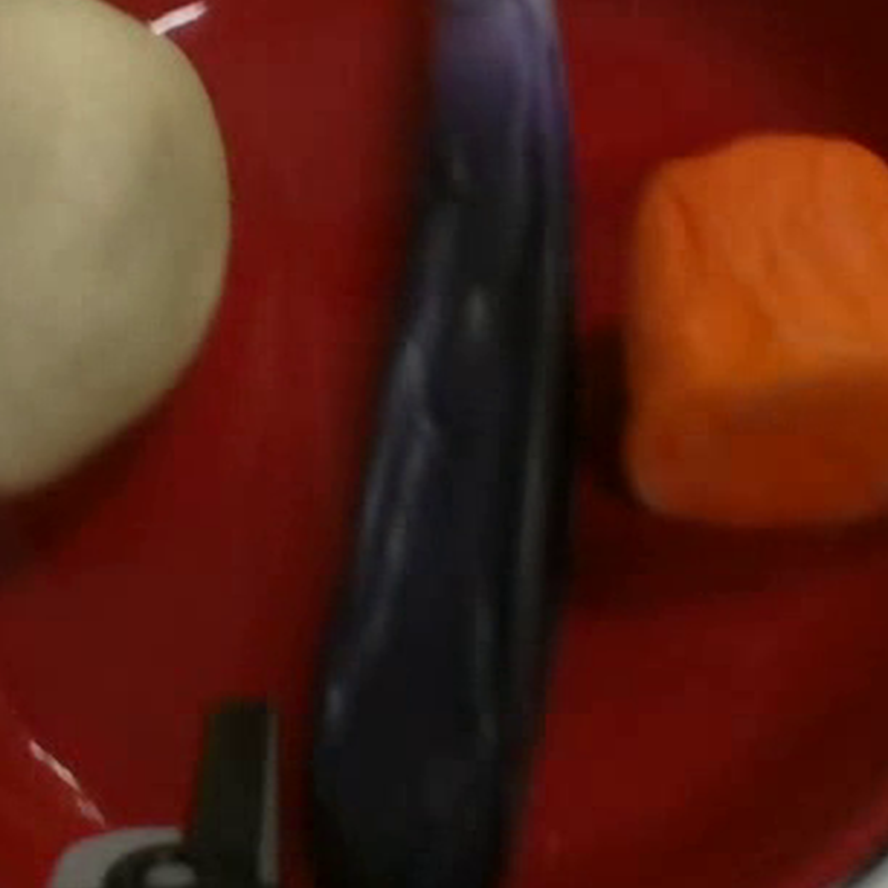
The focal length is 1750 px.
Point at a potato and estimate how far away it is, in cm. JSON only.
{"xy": [21, 224], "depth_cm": 29.0}
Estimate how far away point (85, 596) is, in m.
0.33
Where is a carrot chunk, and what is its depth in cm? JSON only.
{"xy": [802, 355], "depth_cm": 26.3}
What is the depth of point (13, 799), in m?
0.31
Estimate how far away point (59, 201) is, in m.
0.29
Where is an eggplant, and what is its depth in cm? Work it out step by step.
Pixel: (448, 607)
Edges: (383, 383), (570, 413)
Size in the image = sqrt((570 - 383)**2 + (413 - 383)**2) = 189 px
Physical size ~ 3.2 cm
Depth = focal length * physical size / size in the image = 1750 * 3.2 / 189 = 29.6 cm
